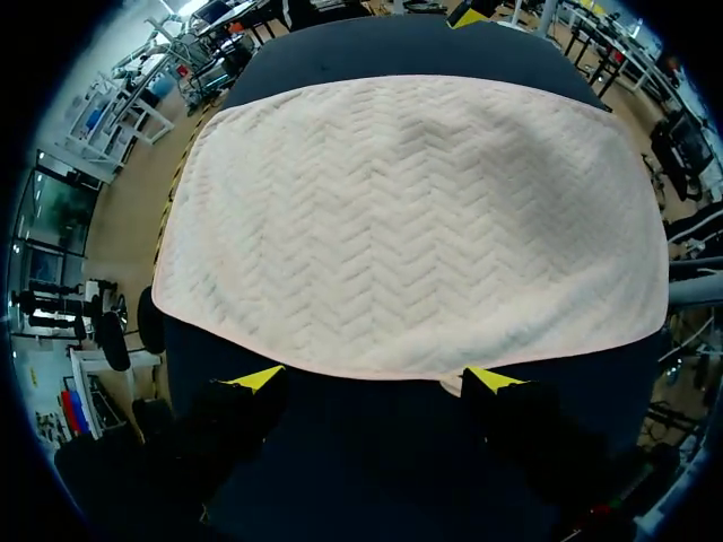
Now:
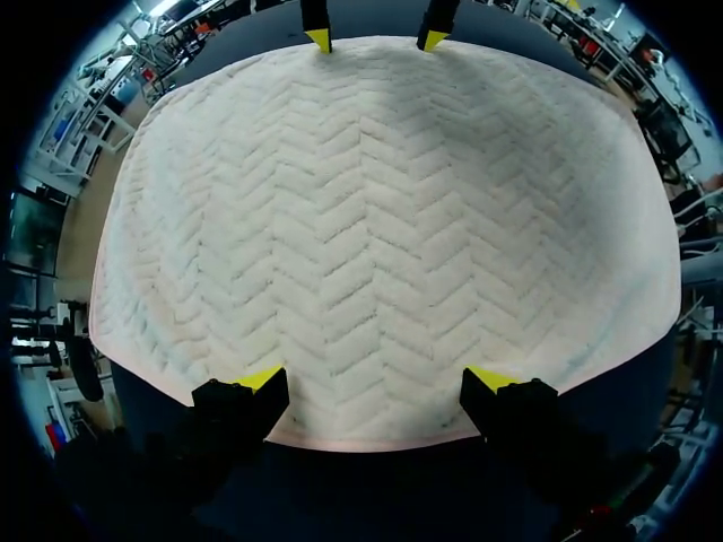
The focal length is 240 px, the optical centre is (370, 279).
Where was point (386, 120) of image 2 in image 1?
[390, 159]
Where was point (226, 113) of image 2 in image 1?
[276, 142]
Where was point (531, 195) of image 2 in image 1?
[493, 214]
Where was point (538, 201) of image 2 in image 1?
[498, 218]
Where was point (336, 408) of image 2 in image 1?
[341, 347]
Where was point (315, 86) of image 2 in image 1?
[342, 128]
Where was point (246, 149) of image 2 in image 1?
[294, 175]
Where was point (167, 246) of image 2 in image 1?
[234, 237]
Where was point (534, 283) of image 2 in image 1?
[486, 278]
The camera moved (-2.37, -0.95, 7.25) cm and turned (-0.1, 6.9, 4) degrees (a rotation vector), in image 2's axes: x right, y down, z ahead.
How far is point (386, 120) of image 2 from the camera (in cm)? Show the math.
In image 1: (390, 159)
Lens distortion: too large to triangulate
Depth ≈ 12.6 cm
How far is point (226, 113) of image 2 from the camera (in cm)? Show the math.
In image 1: (276, 142)
Lens distortion: too large to triangulate
Depth ≈ 13.2 cm
